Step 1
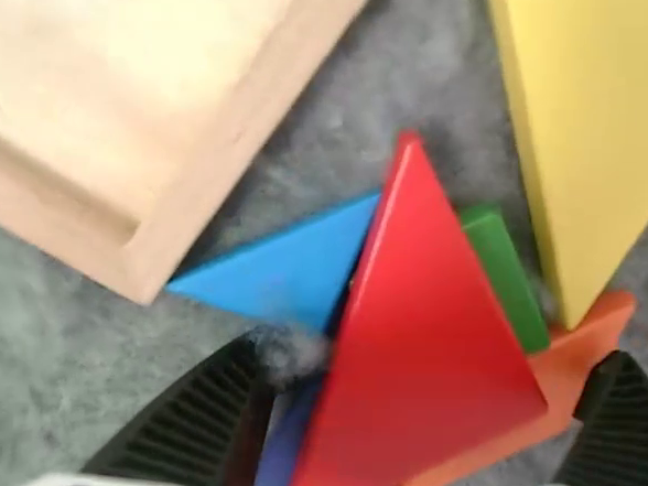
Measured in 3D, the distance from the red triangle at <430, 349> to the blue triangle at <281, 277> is 33mm.
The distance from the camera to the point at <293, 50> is 88mm.
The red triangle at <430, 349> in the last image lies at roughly 99mm from the camera.
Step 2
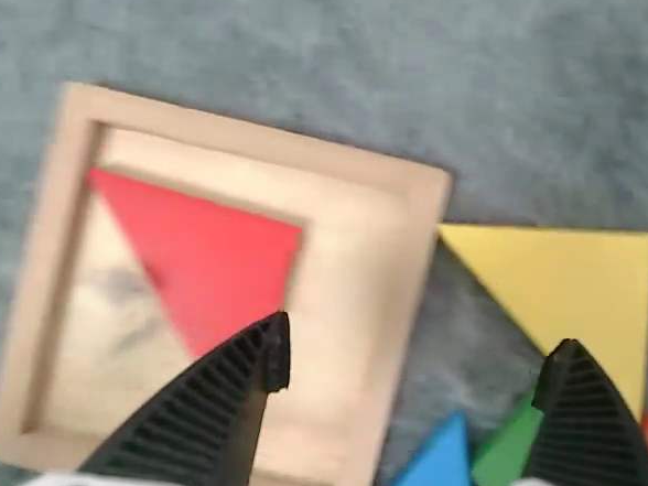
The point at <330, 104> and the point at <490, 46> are 55mm apart.
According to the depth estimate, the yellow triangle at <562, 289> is 153mm from the camera.
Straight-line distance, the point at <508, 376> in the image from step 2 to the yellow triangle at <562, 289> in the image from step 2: 33mm.
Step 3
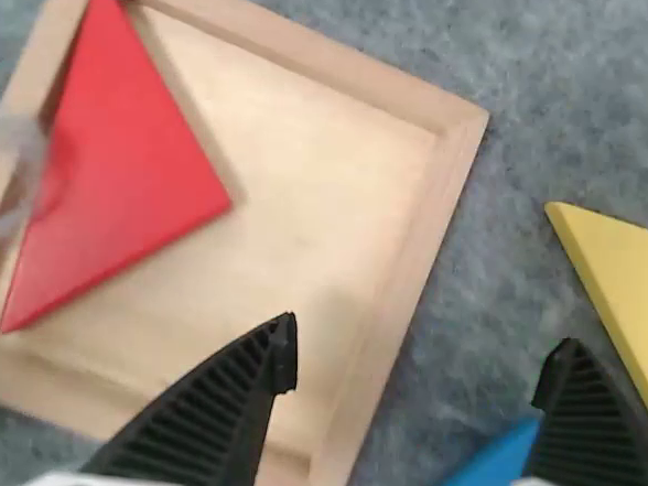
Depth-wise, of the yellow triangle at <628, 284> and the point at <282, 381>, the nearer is the point at <282, 381>.
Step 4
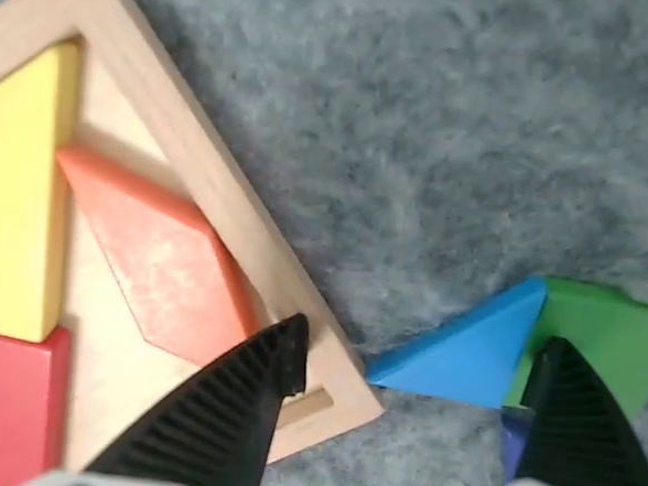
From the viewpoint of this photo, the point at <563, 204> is 109mm away.
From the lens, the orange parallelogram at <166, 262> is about 116mm away.
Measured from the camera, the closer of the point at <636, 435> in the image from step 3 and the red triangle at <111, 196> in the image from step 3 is the point at <636, 435> in the image from step 3.
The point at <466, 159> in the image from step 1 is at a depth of 106mm.
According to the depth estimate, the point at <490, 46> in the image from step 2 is 161mm from the camera.
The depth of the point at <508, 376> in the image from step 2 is 162mm.
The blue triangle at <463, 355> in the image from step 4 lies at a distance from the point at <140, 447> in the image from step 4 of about 74mm.
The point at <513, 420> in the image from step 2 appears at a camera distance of 157mm.
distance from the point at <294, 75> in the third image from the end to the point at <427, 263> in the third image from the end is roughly 74mm
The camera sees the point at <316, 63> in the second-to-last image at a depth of 138mm.
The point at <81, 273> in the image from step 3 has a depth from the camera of 131mm.
